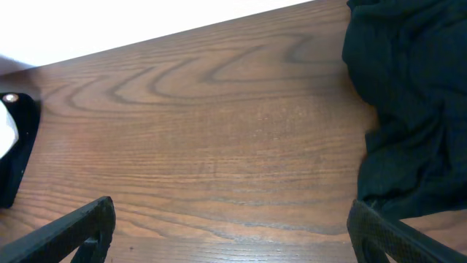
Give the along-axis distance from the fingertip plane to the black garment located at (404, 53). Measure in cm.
I'd say 21.4 centimeters.
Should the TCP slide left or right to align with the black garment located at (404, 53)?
Right, no doubt.
